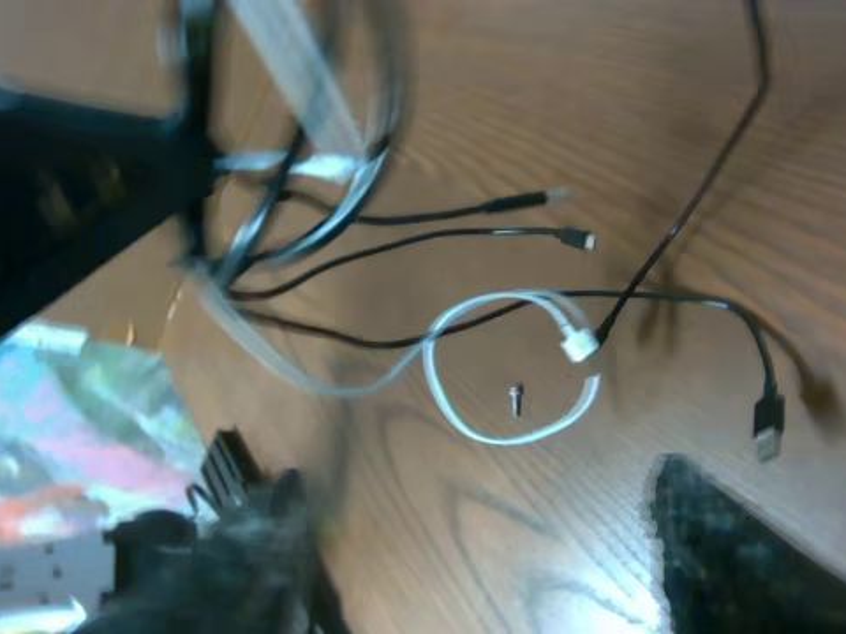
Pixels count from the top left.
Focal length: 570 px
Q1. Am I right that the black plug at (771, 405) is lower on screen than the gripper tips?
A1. no

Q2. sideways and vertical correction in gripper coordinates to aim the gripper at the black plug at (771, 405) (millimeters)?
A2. right: 160 millimetres; down: 101 millimetres

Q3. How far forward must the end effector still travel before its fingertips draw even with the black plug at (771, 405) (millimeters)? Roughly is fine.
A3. 188 millimetres

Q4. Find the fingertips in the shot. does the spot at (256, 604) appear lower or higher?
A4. lower

